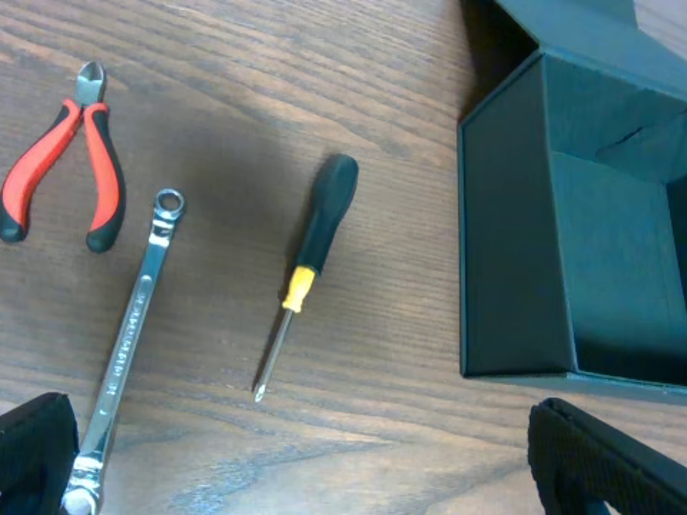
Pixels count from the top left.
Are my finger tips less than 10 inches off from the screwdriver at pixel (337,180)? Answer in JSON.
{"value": true}
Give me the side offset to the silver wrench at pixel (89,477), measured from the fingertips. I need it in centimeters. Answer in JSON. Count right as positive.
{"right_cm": -9.5}
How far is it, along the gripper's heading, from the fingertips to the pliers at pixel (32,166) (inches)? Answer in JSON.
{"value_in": 6.2}
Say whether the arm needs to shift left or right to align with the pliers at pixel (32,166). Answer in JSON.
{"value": "left"}
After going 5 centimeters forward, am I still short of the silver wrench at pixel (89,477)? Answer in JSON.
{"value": true}
